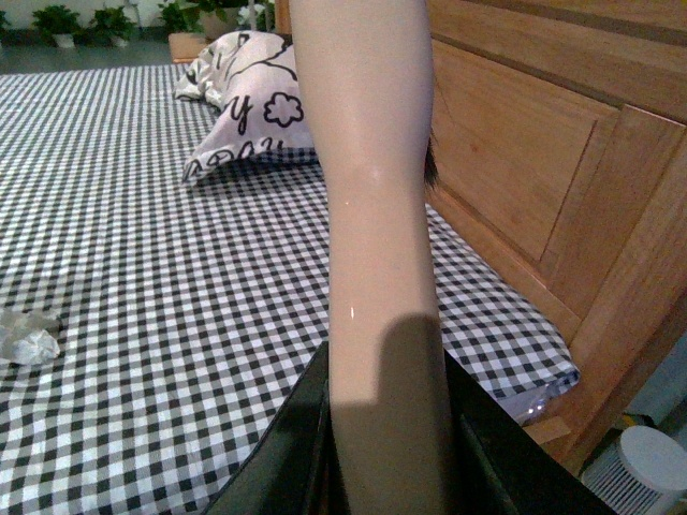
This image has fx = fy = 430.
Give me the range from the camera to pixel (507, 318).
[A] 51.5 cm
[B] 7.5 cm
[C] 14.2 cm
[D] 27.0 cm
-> [A] 51.5 cm
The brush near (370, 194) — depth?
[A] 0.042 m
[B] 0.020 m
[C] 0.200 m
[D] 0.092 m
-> [D] 0.092 m
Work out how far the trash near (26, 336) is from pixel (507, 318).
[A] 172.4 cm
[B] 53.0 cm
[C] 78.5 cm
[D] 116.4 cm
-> [B] 53.0 cm
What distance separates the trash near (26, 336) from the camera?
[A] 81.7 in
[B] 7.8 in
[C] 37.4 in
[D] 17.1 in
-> [D] 17.1 in
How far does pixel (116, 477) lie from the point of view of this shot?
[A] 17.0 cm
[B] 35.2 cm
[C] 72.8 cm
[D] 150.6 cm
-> [B] 35.2 cm
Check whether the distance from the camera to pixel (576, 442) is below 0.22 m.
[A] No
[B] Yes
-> [A] No
